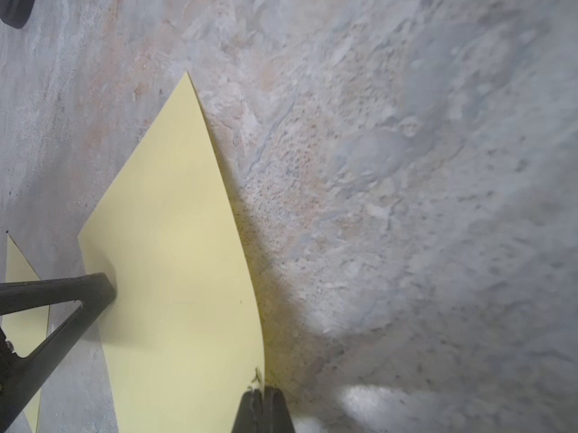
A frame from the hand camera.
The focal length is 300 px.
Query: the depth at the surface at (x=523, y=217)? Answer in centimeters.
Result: The depth is 7.3 cm.
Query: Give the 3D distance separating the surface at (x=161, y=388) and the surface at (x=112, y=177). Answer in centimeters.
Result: Roughly 11.8 cm in a straight line.
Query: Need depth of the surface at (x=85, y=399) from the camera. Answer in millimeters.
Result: The surface at (x=85, y=399) sits about 194 mm away.
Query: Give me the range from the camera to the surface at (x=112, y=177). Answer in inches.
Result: It's about 7.0 in away.
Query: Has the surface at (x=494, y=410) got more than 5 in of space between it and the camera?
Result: No.
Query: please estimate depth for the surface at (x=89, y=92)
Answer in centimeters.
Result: 19.9 cm, roughly.
